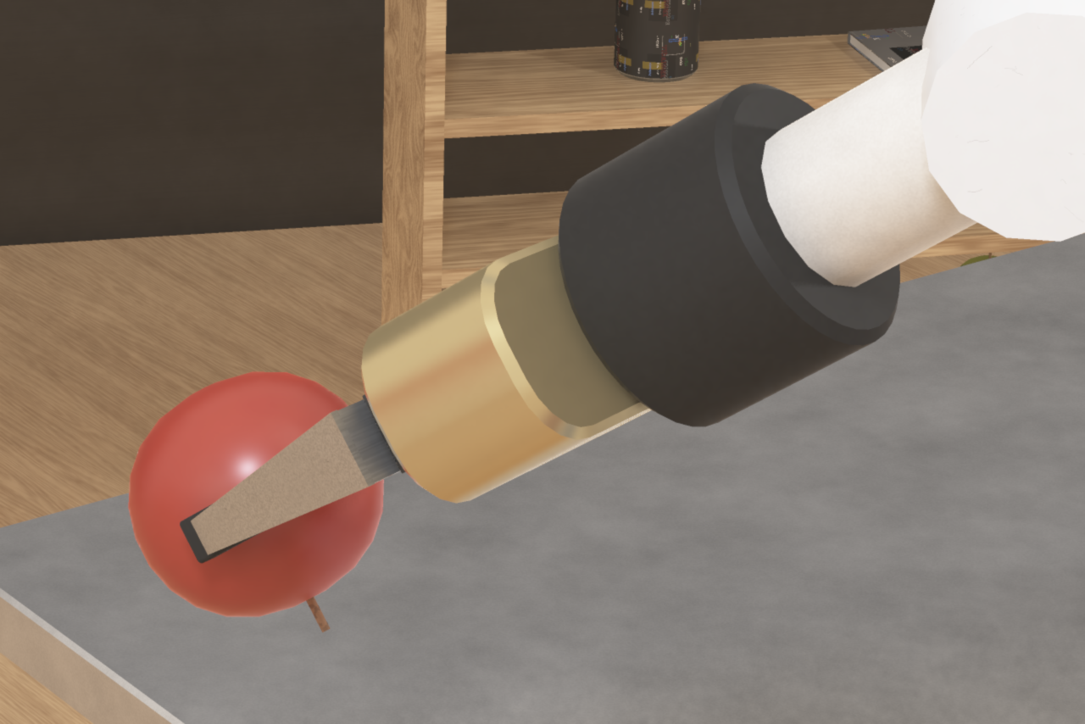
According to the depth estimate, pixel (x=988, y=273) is 6.2 feet from the camera.
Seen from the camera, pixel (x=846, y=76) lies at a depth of 10.9 feet.
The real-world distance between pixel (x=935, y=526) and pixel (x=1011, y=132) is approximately 2.4 feet.
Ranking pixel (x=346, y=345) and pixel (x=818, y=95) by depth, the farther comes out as pixel (x=346, y=345).
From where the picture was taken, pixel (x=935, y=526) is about 5.3 feet away.
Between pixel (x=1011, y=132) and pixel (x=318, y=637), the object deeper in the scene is pixel (x=318, y=637).
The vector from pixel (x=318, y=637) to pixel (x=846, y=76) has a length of 6.2 feet.
